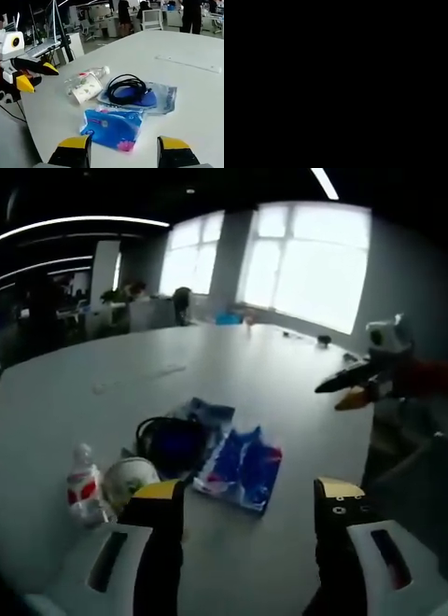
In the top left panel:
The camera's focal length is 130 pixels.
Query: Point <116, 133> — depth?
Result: 255 millimeters.
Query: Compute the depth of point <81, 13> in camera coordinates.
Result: That's 4959 millimeters.
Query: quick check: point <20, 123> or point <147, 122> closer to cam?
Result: Point <147, 122> is closest.
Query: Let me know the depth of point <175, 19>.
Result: Close to 3828 millimeters.
